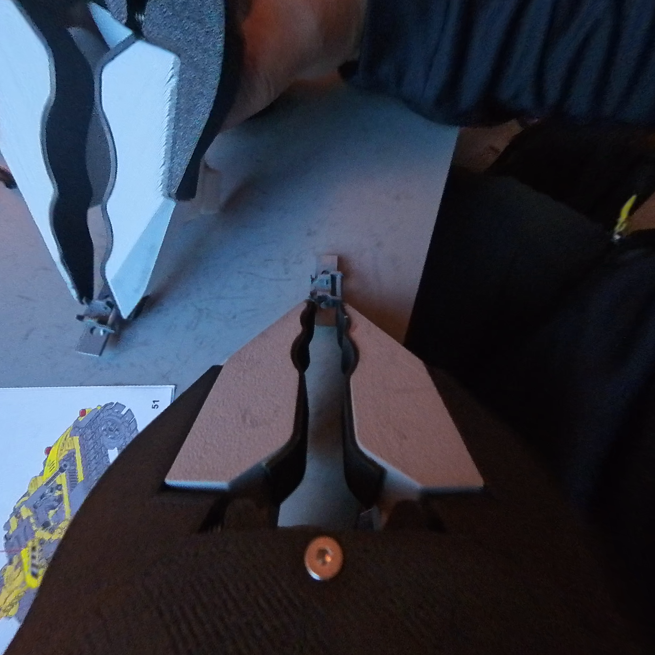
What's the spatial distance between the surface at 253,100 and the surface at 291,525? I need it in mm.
175
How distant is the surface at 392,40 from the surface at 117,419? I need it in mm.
221
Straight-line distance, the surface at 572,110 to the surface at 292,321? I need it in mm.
206
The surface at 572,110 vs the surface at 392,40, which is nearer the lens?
surface at 392,40
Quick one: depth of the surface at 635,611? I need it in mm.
109
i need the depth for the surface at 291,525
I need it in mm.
130
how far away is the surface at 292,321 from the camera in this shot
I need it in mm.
116
